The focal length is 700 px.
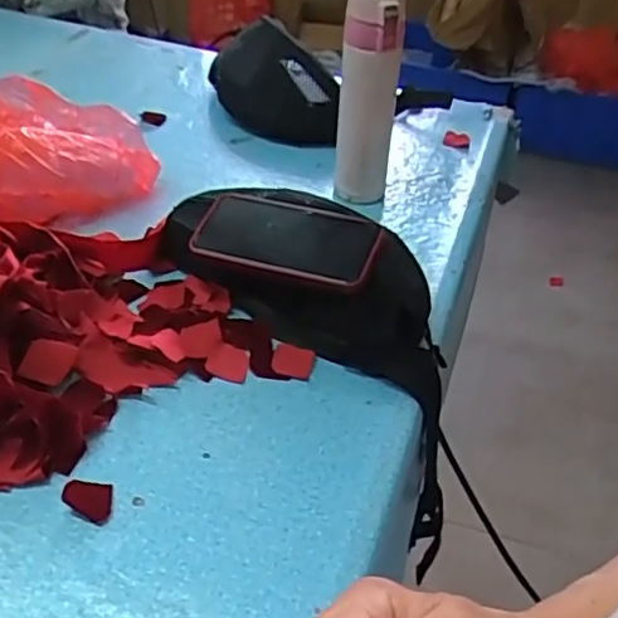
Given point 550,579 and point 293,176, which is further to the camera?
point 550,579

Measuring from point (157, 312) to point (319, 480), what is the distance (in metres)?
0.219

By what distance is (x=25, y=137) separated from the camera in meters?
0.691

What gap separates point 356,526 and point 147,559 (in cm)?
14.2

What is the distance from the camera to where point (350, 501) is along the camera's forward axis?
19.54 inches

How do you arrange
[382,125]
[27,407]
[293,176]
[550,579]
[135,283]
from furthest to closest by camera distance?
[550,579] > [293,176] > [382,125] > [135,283] > [27,407]

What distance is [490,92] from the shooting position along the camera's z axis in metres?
2.207

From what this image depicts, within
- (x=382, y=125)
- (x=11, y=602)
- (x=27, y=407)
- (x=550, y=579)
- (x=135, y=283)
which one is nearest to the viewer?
(x=11, y=602)

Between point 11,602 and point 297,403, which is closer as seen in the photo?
point 11,602

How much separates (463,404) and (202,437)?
96.1 cm

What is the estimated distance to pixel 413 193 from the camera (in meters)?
0.812

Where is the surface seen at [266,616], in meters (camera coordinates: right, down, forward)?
(-0.027, 0.192, 0.432)

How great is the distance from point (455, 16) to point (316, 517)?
82.75 inches

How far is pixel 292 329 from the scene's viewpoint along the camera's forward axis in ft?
2.049

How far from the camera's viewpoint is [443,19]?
225.4cm

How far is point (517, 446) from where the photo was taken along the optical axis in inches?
53.46

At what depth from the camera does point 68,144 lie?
0.719 meters

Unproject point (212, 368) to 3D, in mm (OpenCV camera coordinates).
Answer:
(-81, 50, 587)

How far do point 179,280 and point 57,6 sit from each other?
0.879 meters

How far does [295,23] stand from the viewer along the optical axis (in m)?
2.658

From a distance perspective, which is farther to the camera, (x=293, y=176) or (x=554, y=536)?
(x=554, y=536)

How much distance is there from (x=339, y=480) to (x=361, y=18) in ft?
1.400

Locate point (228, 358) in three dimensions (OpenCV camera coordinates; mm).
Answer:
(-68, 42, 595)
